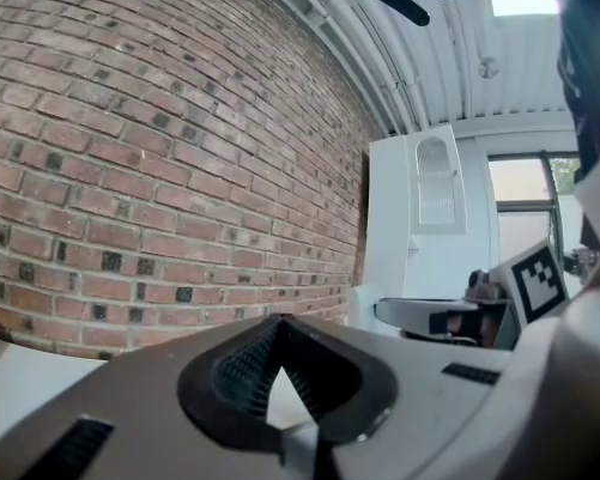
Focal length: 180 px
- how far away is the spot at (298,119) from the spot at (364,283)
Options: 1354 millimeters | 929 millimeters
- 929 millimeters
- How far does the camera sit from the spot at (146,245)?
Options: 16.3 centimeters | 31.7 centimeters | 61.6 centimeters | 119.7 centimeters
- 31.7 centimeters
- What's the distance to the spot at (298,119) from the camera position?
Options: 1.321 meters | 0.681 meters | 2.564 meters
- 0.681 meters
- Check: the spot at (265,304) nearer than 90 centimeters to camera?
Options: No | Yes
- Yes
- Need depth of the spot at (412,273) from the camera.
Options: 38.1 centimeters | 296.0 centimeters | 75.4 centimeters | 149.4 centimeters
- 149.4 centimeters
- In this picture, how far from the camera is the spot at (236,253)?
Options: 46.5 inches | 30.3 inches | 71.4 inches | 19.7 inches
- 19.7 inches
